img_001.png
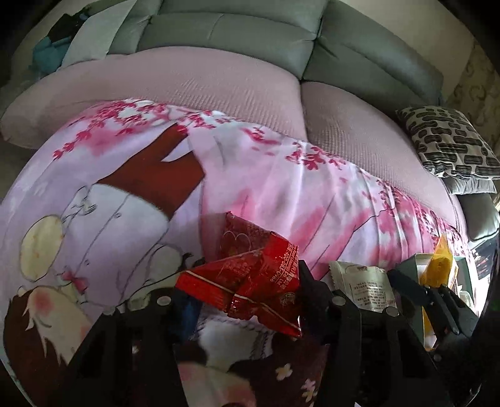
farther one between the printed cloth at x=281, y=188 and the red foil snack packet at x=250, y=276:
printed cloth
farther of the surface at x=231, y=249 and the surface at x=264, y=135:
surface at x=264, y=135
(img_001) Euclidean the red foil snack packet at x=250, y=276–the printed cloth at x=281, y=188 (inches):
5
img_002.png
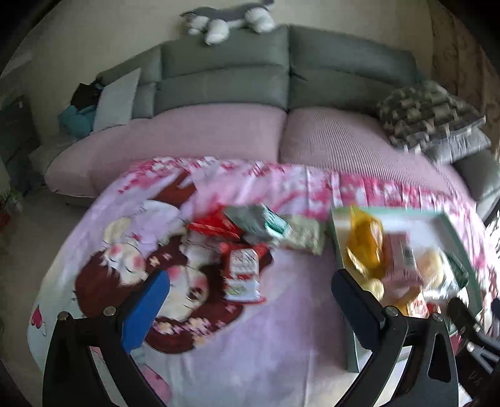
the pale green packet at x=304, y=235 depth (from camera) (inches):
10
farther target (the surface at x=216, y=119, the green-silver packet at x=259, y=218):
surface at x=216, y=119
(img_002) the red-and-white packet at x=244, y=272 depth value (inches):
9
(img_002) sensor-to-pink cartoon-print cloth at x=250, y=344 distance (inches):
7
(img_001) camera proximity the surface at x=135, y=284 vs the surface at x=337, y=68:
surface at x=135, y=284
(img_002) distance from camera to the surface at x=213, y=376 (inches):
6
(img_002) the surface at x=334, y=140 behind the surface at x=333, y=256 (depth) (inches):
9
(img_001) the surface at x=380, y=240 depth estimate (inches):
7
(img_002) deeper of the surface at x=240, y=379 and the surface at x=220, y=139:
surface at x=220, y=139
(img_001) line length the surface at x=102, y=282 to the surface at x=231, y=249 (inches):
4
